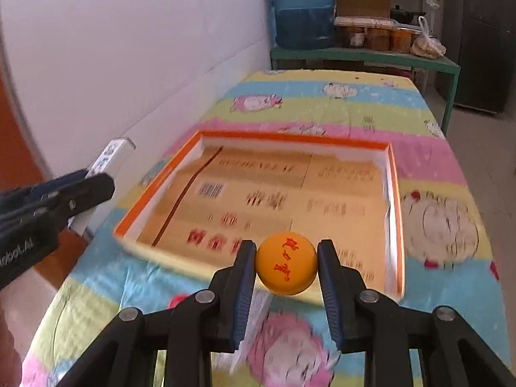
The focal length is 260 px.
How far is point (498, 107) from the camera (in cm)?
158.7
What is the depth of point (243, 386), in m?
0.153
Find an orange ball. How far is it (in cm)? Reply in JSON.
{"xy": [287, 263], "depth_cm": 11.3}
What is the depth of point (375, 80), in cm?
65.6
